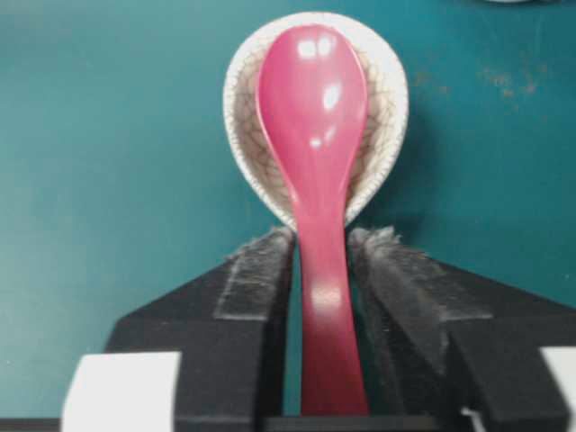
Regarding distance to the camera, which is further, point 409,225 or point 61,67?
point 61,67

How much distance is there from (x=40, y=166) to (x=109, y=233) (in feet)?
0.134

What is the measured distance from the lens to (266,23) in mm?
258

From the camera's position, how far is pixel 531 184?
0.720 ft

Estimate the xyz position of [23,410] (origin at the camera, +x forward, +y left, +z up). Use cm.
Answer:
(17.6, 7.9, -5.6)

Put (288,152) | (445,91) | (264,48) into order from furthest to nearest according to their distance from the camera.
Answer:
(445,91)
(264,48)
(288,152)

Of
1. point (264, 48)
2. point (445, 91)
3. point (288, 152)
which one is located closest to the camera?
point (288, 152)

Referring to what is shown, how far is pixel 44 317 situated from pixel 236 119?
0.092 metres

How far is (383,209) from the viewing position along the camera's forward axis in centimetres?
21.3

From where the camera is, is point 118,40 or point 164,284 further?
point 118,40

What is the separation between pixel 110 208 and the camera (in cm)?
21.1

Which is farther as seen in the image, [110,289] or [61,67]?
[61,67]

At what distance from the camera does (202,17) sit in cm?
26.0

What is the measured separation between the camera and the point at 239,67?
21.0 cm

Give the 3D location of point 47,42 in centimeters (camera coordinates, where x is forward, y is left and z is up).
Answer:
(25.0, 10.1, 7.8)

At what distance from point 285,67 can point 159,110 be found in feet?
0.193

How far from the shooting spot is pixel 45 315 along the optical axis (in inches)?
7.49

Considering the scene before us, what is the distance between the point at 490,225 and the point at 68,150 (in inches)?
6.27

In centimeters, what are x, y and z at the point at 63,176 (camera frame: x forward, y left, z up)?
(21.7, 8.2, 1.8)

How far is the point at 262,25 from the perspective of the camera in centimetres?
25.8

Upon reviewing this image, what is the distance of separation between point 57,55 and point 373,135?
13.9 cm

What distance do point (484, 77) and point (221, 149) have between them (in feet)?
0.377

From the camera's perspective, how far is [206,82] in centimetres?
24.1
